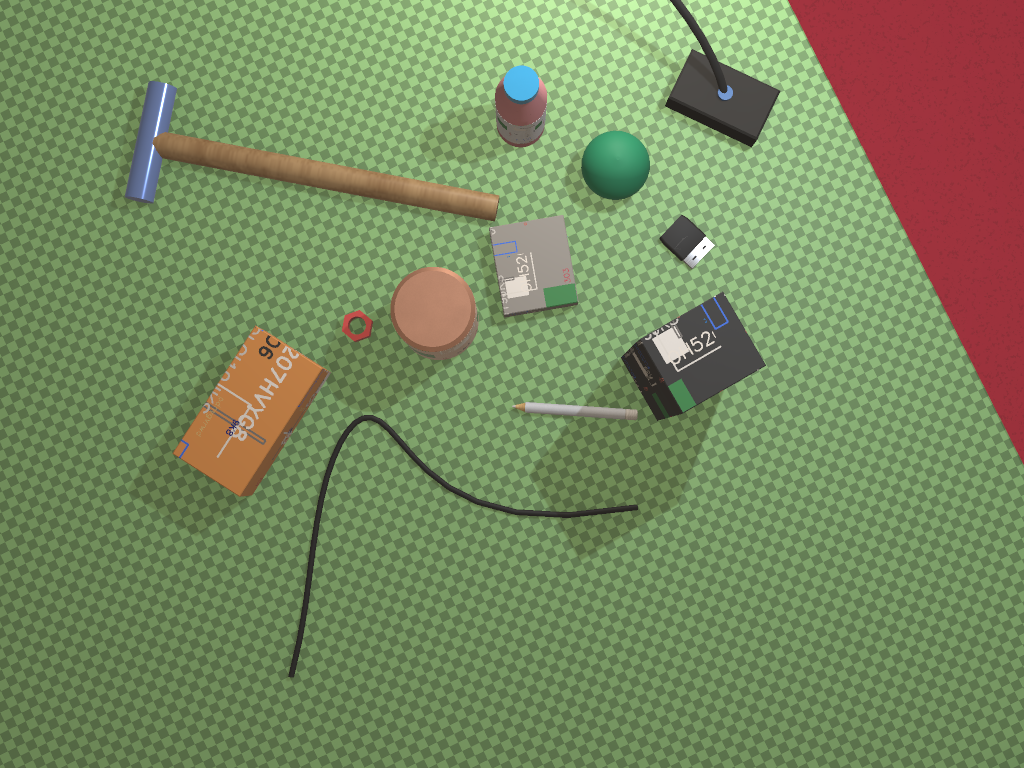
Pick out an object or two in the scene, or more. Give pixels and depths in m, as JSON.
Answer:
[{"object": "pen", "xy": [578, 410], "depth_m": 1.344}, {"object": "ball", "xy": [615, 165], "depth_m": 1.303}]

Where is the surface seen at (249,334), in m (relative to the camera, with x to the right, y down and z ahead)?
(-0.235, -0.044, 1.295)

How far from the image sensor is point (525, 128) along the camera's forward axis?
50.82 inches

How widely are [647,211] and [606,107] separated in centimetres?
10.6

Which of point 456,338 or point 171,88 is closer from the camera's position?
point 456,338

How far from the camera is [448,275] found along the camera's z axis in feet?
4.102

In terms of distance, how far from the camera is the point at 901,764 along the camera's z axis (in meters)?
1.336

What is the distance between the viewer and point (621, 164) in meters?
1.303

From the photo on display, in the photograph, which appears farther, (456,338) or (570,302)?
(570,302)

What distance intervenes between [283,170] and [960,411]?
66.9 cm

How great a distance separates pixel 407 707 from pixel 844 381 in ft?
1.664

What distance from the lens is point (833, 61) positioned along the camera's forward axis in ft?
7.598

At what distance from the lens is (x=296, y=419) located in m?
1.328

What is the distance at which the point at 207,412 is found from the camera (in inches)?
50.80

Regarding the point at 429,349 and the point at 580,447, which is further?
the point at 580,447

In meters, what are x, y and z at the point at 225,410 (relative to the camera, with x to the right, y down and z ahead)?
(-0.255, 0.024, 1.290)

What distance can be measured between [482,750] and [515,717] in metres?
0.043

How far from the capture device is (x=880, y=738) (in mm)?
1337
